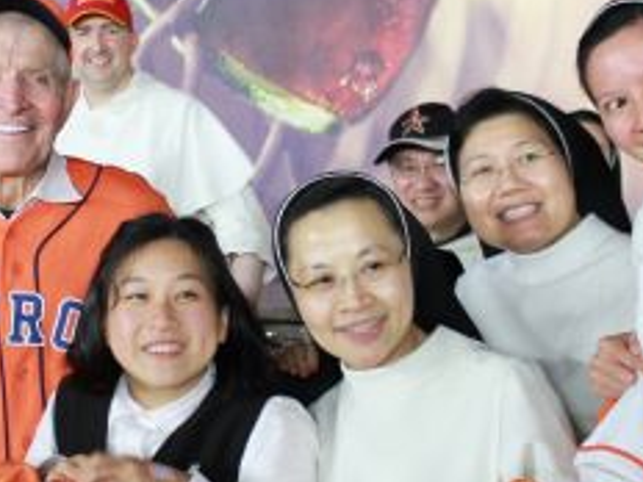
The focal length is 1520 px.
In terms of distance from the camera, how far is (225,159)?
5.34 m

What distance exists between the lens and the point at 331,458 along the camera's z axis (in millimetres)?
2358

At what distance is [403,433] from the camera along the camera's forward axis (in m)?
2.31

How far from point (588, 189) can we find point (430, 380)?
0.83m

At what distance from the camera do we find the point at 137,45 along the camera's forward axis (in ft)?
19.5

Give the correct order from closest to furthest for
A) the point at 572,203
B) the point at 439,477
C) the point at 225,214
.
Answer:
1. the point at 439,477
2. the point at 572,203
3. the point at 225,214

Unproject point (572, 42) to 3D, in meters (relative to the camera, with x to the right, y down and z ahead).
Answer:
(0.86, -0.69, 5.37)

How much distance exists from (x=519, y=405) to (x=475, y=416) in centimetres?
7

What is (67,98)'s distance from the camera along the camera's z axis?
2.63 meters

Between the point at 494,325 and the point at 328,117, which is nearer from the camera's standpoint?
the point at 494,325

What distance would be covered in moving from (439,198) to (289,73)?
1.85 meters

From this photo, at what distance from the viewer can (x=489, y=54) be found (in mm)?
5514

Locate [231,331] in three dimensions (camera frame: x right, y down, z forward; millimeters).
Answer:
(-145, 145, 2442)

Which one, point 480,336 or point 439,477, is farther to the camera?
point 480,336

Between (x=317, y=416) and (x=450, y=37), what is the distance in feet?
10.9

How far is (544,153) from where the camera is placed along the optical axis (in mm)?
2949

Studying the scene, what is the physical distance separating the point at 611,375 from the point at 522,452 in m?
0.26

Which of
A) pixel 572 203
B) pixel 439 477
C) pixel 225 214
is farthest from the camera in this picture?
pixel 225 214

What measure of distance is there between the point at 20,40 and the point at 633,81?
1.04 m

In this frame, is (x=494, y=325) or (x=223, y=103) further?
(x=223, y=103)

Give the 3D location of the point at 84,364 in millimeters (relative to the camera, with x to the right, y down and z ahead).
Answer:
(-382, 200, 2433)

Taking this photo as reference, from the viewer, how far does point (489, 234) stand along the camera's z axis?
301 centimetres

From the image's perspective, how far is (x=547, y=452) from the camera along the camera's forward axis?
7.43 feet
